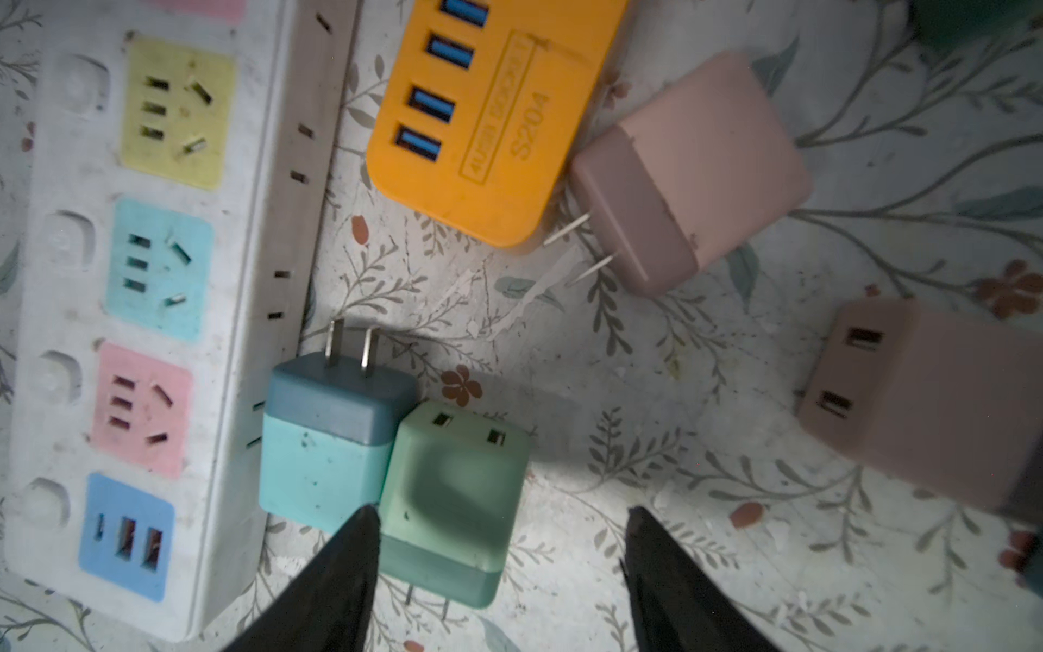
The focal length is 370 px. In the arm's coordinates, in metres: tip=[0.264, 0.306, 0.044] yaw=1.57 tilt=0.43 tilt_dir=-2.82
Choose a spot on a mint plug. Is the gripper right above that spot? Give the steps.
Mint plug: pixel (457, 485)
Where the gripper would land: (512, 507)
Offset right in the picture ≈ -0.016 m
Offset up in the picture ≈ 0.005 m
Picture right, in the arm's axes = (cos(yaw), sin(yaw)) = (cos(1.57), sin(1.57)) = (0.001, 1.000)
Picture up, in the arm's axes = (-sin(yaw), cos(yaw)) = (-1.000, 0.001)
Move = offset right × picture right + offset up × picture up = -0.016 × (0.001, 1.000) + 0.005 × (-1.000, 0.001) = (-0.005, -0.016) m
Goal = tip + move = (0.264, 0.306) + (-0.005, -0.016) = (0.259, 0.290) m
Length of the move = √((-0.005)² + (-0.016)²) = 0.017 m
Lined up (within 0.02 m)? 0.017 < 0.02, so yes
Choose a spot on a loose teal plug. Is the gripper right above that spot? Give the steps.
Loose teal plug: pixel (325, 435)
Where the gripper would land: (512, 507)
Offset right in the picture ≈ -0.055 m
Offset up in the picture ≈ 0.018 m
Picture right, in the arm's axes = (cos(yaw), sin(yaw)) = (cos(1.57), sin(1.57)) = (0.001, 1.000)
Picture up, in the arm's axes = (-sin(yaw), cos(yaw)) = (-1.000, 0.001)
Move = offset right × picture right + offset up × picture up = -0.055 × (0.001, 1.000) + 0.018 × (-1.000, 0.001) = (-0.018, -0.055) m
Goal = tip + move = (0.264, 0.306) + (-0.018, -0.055) = (0.246, 0.251) m
Length of the move = √((-0.018)² + (-0.055)²) = 0.058 m
Lined up (within 0.02 m)? 0.058 ≥ 0.02, so no
